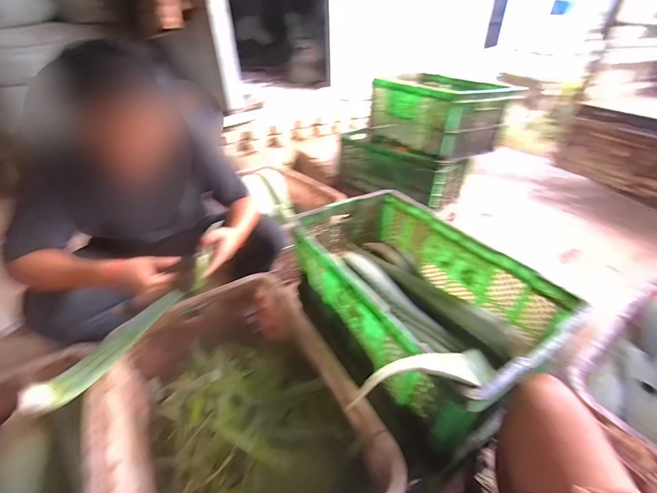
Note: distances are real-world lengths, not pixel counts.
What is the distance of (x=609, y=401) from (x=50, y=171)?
1.698m

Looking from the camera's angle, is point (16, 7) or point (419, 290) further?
point (16, 7)

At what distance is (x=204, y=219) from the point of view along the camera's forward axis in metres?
1.076

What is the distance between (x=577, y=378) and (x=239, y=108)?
2.282m

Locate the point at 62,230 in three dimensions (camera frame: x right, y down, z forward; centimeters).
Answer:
(-78.6, -4.8, 91.2)

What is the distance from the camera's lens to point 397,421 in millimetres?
717

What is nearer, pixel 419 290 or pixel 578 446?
pixel 578 446

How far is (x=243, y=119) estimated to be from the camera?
219.1 centimetres

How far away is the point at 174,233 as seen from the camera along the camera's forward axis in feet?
3.448

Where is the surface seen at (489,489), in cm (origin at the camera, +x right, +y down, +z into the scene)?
(39.4, 59.3, 75.3)

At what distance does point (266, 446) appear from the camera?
65.6cm

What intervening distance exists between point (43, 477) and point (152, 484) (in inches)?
8.61

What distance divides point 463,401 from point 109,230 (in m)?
1.097

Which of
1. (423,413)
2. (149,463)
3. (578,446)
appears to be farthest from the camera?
(149,463)

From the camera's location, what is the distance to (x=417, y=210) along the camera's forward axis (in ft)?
3.287

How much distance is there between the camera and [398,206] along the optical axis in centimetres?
105.1

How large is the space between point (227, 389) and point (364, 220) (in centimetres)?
62.3

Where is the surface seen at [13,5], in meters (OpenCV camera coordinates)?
(-1.738, -1.327, 1.699)

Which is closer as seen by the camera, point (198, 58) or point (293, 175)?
point (293, 175)

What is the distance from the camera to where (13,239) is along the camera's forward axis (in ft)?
2.462

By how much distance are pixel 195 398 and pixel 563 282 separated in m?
2.606

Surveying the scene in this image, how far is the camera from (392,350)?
0.645 metres

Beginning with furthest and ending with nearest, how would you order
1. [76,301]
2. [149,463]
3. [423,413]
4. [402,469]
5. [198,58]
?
[198,58] > [76,301] > [149,463] > [423,413] > [402,469]
